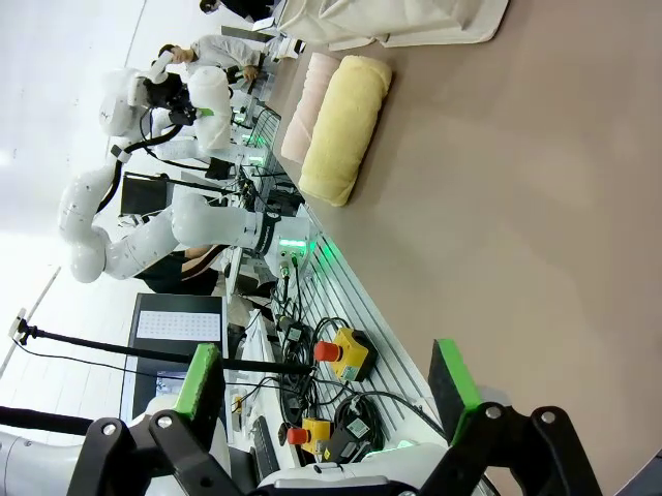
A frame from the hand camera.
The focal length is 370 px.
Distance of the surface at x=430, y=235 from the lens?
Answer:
About 36.3 cm.
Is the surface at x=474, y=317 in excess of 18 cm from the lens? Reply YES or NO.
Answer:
YES.
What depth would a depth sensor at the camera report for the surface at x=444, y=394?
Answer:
About 11.2 cm.
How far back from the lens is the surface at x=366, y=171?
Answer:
About 51.7 cm.
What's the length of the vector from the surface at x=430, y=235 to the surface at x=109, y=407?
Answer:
About 309.4 cm.
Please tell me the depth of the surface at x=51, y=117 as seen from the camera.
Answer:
About 355.6 cm.
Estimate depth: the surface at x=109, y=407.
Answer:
About 246.8 cm.
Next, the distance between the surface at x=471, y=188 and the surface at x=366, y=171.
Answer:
About 22.0 cm.
